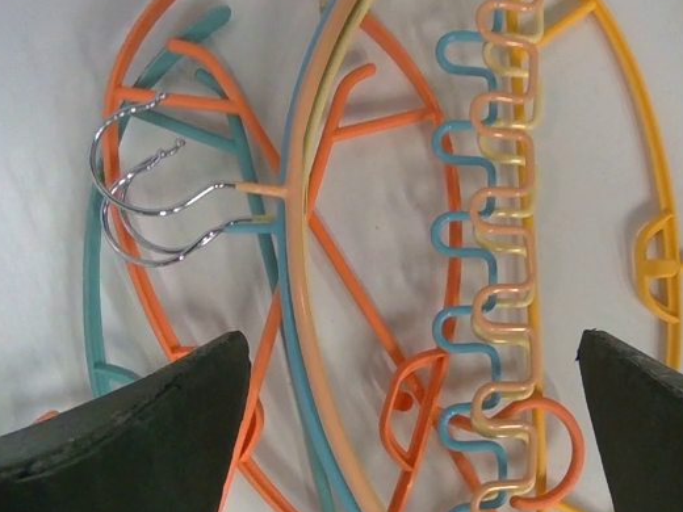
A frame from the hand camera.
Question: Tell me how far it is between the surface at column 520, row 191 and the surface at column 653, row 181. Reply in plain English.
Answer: Close to 10.5cm.

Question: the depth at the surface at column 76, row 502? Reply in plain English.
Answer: 7.9cm or so.

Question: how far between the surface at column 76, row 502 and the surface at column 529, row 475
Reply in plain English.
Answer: Approximately 23.4cm.

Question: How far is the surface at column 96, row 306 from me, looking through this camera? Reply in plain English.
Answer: It's about 29.5cm away.

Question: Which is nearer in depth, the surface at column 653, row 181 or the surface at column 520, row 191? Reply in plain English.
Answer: The surface at column 520, row 191 is nearer.

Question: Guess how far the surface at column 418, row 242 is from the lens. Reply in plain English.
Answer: The surface at column 418, row 242 sits about 30.9cm away.

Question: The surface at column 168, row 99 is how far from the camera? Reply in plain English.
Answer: Roughly 29.3cm.

